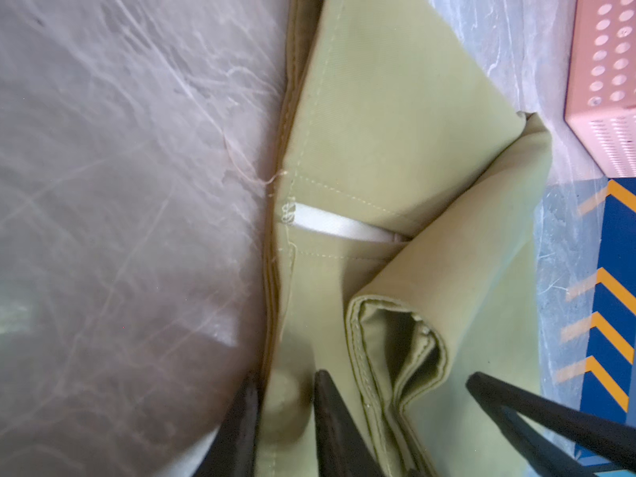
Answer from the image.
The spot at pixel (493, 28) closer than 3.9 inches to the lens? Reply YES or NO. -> NO.
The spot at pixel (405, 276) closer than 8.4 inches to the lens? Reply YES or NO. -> YES.
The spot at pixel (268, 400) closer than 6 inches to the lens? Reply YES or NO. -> YES.
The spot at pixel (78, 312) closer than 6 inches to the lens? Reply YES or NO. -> YES.
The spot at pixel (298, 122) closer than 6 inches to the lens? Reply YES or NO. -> YES.
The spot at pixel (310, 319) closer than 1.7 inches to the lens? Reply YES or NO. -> NO.
